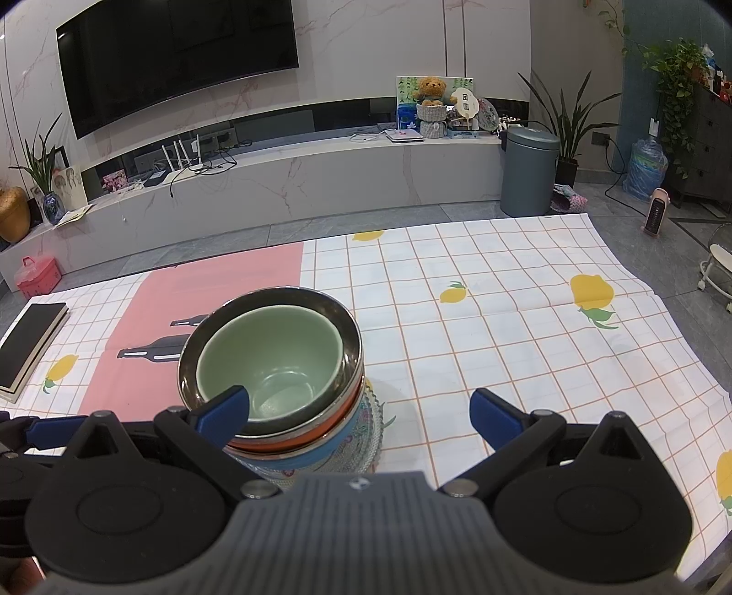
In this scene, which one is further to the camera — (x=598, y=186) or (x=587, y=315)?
(x=598, y=186)

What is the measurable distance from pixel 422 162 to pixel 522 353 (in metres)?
1.297

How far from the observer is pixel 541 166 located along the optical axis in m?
1.232

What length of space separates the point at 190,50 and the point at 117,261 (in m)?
1.130

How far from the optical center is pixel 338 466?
0.238 metres

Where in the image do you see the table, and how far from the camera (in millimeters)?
[503,330], 375 millimeters

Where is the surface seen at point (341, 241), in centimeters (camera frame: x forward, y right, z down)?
(55.1, -3.1, -10.9)

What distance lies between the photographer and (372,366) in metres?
0.353

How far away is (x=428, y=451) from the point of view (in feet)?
0.907

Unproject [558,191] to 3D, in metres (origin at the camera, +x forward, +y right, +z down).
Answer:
(1.422, 0.978, -0.580)

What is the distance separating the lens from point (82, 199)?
1.400m

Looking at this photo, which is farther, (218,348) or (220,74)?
(220,74)

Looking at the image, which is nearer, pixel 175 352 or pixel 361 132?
pixel 175 352

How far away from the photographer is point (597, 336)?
1.149 feet

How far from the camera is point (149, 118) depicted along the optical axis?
1.298m

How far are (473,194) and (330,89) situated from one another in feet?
2.832

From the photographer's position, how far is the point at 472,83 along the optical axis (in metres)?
1.402

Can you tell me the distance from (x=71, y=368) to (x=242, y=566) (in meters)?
0.533
